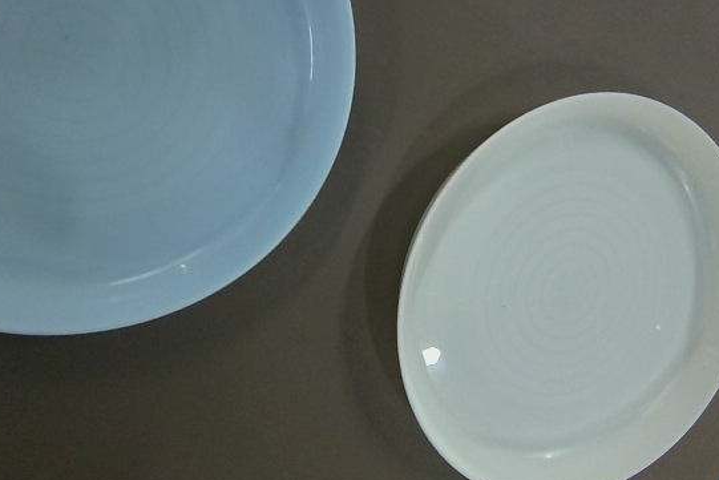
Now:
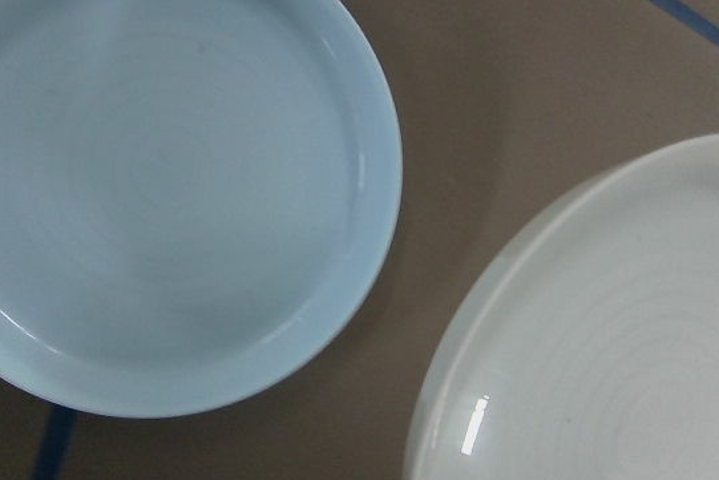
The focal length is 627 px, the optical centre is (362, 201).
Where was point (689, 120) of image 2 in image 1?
[709, 103]
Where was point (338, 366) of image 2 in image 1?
[239, 315]
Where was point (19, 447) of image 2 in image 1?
out of view
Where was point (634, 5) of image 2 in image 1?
out of view
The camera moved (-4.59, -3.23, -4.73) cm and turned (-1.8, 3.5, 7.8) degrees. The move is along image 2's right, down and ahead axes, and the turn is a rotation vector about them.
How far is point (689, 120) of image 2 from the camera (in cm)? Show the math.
In image 1: (709, 103)
Lens distortion: small
Corrected for the turn = (709, 103) rotated by (1.8, -3.5, -7.8) degrees = (645, 43)
Disparity in y = 43 - 120 = -77 px
Pixels from centre = 43 - 201 = -158 px
Depth = (focal length × move down - pixels from centre × move ahead) / disparity = (627 × (-3.23) - (-158) × (-4.73)) / (-77) = (-2025.21 - 747.34) / (-77) = -2772.55 / (-77) = 36.0 cm
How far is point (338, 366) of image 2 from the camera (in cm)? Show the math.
In image 1: (239, 315)
Lens distortion: small
Corrected for the turn = (239, 315) rotated by (1.8, -3.5, -7.8) degrees = (215, 315)
Disparity in x = 215 - 338 = -123 px
Pixels from centre = 215 - 362 = -147 px
Depth = (focal length × move right - pixels from centre × move ahead) / disparity = (627 × (-4.59) - (-147) × (-4.73)) / (-123) = (-2877.93 - 695.31) / (-123) = -3573.24 / (-123) = 29.1 cm
